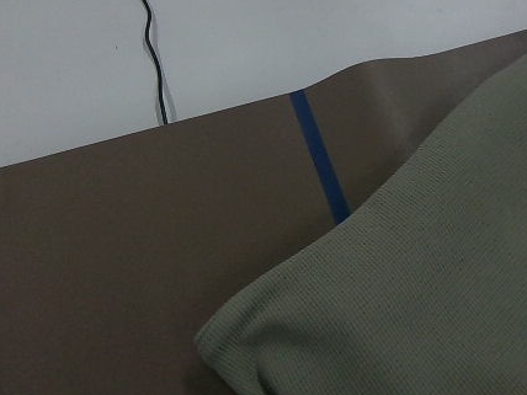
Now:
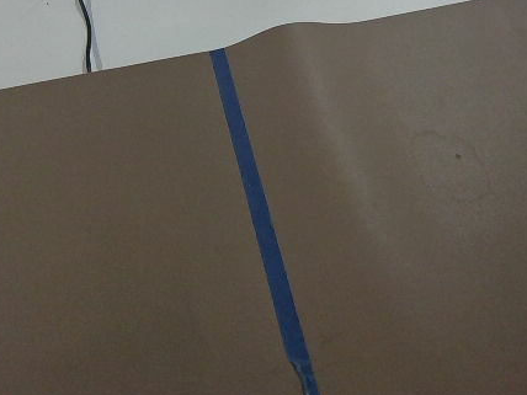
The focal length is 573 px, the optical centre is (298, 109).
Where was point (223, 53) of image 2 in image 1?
[303, 94]
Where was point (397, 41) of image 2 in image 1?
[474, 72]
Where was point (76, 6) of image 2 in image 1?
[145, 49]
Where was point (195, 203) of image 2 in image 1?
[292, 250]
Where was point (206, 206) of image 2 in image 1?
[303, 252]
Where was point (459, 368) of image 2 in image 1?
out of view
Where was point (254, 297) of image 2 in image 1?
[361, 343]
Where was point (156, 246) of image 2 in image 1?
[260, 295]
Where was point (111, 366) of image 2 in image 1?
out of view
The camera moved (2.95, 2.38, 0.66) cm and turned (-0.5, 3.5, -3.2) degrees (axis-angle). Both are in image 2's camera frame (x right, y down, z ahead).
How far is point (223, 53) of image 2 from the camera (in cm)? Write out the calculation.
Same point in image 1: (303, 94)
Lens distortion: small
Corrected for the turn = (303, 94) rotated by (0.5, -3.5, 3.2) degrees = (269, 88)
Shift in x = 269 - 223 = 46 px
Pixels from centre = 269 - 298 = -29 px
Depth = (focal length · move right - pixels from centre · move ahead) / shift = (573 · 2.95 - (-29) · 0.66) / 46 = (1690.35 - (-19.14)) / 46 = 1709.49 / 46 = 37.2 cm
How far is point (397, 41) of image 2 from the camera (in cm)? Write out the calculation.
Same point in image 1: (474, 72)
Lens distortion: small
Corrected for the turn = (474, 72) rotated by (0.5, -3.5, 3.2) degrees = (438, 76)
Shift in x = 438 - 397 = 41 px
Pixels from centre = 438 - 298 = 140 px
Depth = (focal length · move right - pixels from centre · move ahead) / shift = (573 · 2.95 - 140 · 0.66) / 41 = (1690.35 - 92.4) / 41 = 1597.95 / 41 = 39.0 cm
